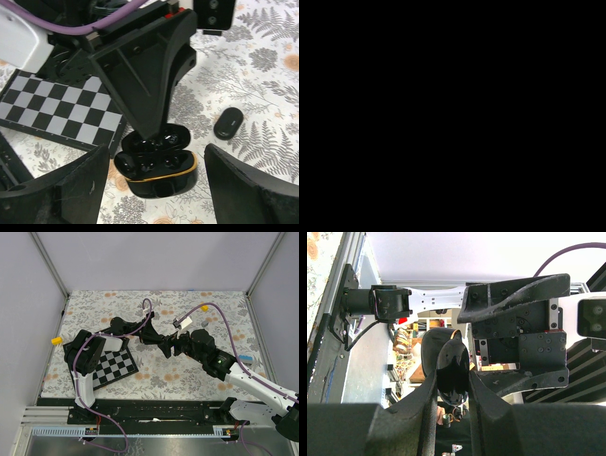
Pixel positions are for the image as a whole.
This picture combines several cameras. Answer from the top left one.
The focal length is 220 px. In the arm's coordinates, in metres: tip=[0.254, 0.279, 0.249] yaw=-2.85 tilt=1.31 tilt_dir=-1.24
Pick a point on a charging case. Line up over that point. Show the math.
Charging case: pixel (158, 172)
Going straight down, the gripper lands at: (158, 153)
Offset right in the picture: about 0.000 m
Offset up in the picture: about -0.015 m
Picture right, in the arm's axes = (cos(yaw), sin(yaw)) = (cos(-2.85), sin(-2.85)) = (-0.958, -0.287)
Picture up, in the arm's axes = (-sin(yaw), cos(yaw)) = (0.287, -0.958)
Move = offset right * picture right + offset up * picture up = 0.000 * (-0.958, -0.287) + (-0.015) * (0.287, -0.958) = (-0.004, 0.014) m
Goal = tip + move = (0.254, 0.279) + (-0.004, 0.014) = (0.250, 0.293) m
Length of the move = sqrt((-0.004)^2 + 0.014^2) = 0.015 m
Lined up to begin with (within 0.02 m)? 0.015 < 0.02, so yes
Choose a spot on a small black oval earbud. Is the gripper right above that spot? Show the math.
Small black oval earbud: pixel (228, 123)
Going straight down, the gripper lands at: (158, 153)
Offset right in the picture: about 0.093 m
Offset up in the picture: about 0.113 m
Picture right, in the arm's axes = (cos(yaw), sin(yaw)) = (cos(-2.85), sin(-2.85)) = (-0.958, -0.287)
Picture up, in the arm's axes = (-sin(yaw), cos(yaw)) = (0.287, -0.958)
Move = offset right * picture right + offset up * picture up = 0.093 * (-0.958, -0.287) + 0.113 * (0.287, -0.958) = (-0.057, -0.135) m
Goal = tip + move = (0.254, 0.279) + (-0.057, -0.135) = (0.197, 0.144) m
Length of the move = sqrt((-0.057)^2 + (-0.135)^2) = 0.147 m
Lined up (within 0.02 m)? 0.147 >= 0.02, so no
